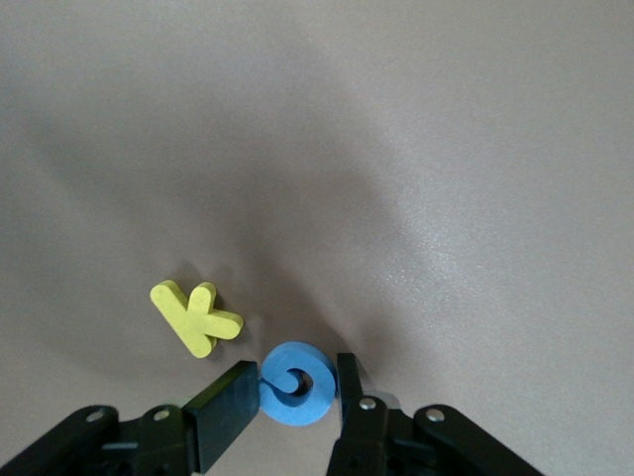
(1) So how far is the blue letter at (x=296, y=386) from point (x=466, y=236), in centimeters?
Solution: 9
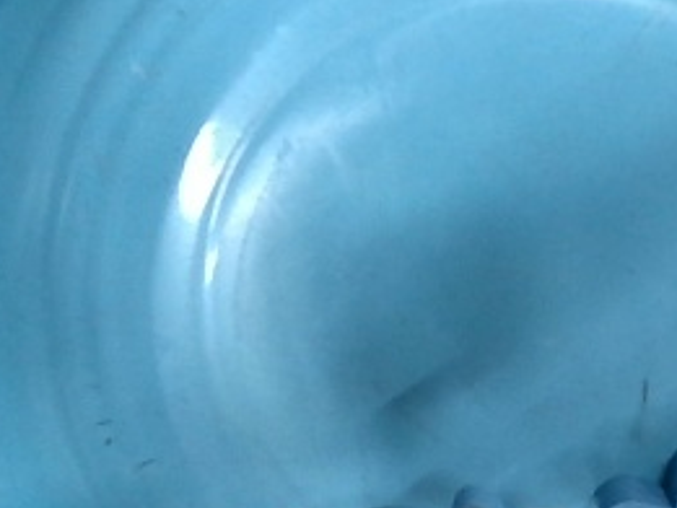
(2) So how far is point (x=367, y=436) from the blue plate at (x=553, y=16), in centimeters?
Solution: 8
